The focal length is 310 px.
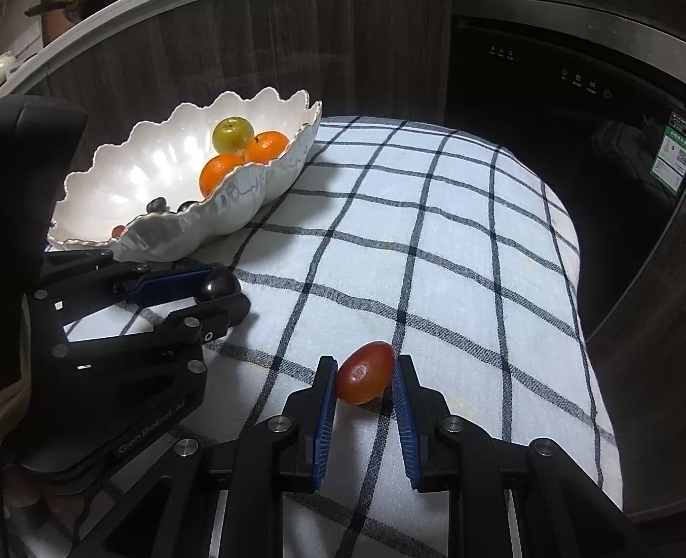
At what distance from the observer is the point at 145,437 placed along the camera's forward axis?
72 millimetres

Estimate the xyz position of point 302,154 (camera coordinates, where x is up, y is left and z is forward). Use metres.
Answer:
(0.091, 0.030, 0.215)

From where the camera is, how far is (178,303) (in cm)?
18.8

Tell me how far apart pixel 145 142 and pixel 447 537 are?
0.457 m

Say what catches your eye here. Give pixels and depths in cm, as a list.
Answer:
- red grape tomato [364,378]: 11.3 cm

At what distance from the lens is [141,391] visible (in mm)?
84

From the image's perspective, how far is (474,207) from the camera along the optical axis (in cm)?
23.0

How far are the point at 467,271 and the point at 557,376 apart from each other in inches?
3.36

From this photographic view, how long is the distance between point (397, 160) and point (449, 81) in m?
0.503

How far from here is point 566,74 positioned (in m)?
0.282

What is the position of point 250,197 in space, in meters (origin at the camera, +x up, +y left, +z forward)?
(0.052, 0.060, 0.189)

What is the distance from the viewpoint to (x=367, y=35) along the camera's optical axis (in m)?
0.543

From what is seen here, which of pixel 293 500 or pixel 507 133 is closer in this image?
pixel 293 500

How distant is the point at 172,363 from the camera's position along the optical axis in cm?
10.2

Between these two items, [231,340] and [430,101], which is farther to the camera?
[430,101]

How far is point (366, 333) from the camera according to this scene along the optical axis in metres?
0.162

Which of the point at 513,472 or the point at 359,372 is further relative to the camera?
the point at 359,372

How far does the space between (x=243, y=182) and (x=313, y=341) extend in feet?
0.329
